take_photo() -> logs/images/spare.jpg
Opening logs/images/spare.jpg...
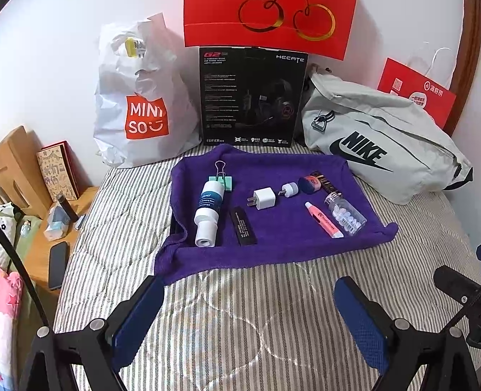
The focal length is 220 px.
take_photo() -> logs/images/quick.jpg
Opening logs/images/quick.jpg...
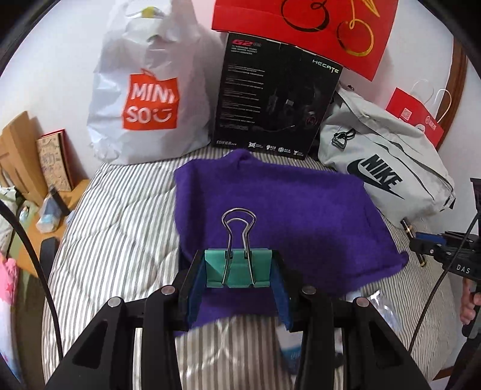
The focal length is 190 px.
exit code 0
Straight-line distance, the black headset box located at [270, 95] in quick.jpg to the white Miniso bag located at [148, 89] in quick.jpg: 20.3 cm.
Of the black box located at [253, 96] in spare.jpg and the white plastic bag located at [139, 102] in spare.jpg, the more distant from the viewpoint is the black box.
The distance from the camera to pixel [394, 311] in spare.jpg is 23.1 cm.
